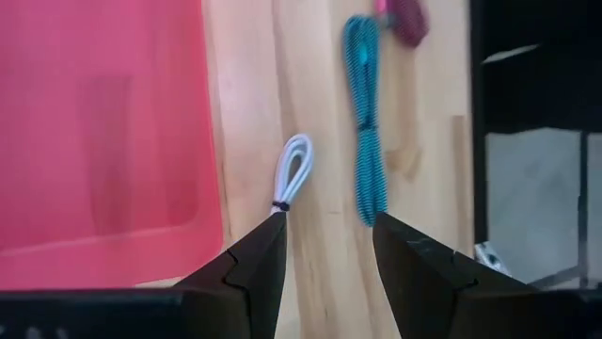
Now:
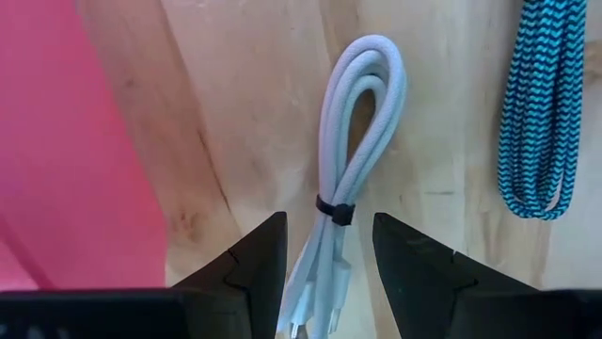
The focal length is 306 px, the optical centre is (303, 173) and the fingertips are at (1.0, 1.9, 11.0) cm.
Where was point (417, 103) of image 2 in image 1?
[318, 166]
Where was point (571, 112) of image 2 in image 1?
[379, 178]
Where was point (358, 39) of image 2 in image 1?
[295, 135]
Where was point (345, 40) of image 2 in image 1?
[290, 133]
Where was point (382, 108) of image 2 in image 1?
[303, 165]
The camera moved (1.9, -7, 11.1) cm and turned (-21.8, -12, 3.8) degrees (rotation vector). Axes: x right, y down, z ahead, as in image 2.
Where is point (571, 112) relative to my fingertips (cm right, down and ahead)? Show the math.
Same point in image 1: (379, 178)
Lens distortion: small
Without the rotation = (379, 178) rotated by (21.8, 12, -3.8) degrees = (458, 43)
Shift in x = 458 - 571 = -113 px
Pixels from centre = 458 - 303 = 155 px
Depth = (focal length · move right - pixels from centre · move ahead) / shift = (306 · 1.9 - 155 · 11.1) / (-113) = (581.4 - 1720.5) / (-113) = -1139.1 / (-113) = 10.1 cm
Right of the camera ≈ 9.0 cm
Down from the camera ≈ -2.0 cm
Offset = (right, down, depth) - fingertips = (9.0, -2.0, 10.1) - (1.0, 1.9, 11.0) = (8.0, -3.9, -0.9) cm
Between the fingers? no
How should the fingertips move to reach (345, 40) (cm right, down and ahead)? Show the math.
Same point in image 1: (290, 133)
Lens distortion: too large to triangulate
Depth ≈ 9.3 cm
Right of the camera = (x - centre x) · depth / focal length = (345 - 303) · 9.3 / 306 = 1.3 cm
Down from the camera = (y - centre y) · depth / focal length = (40 - 173) · 9.3 / 306 = -4.0 cm
Offset = (right, down, depth) - fingertips = (1.3, -4.0, 9.3) - (1.0, 1.9, 11.0) = (0.3, -5.9, -1.7) cm
Between the fingers? no
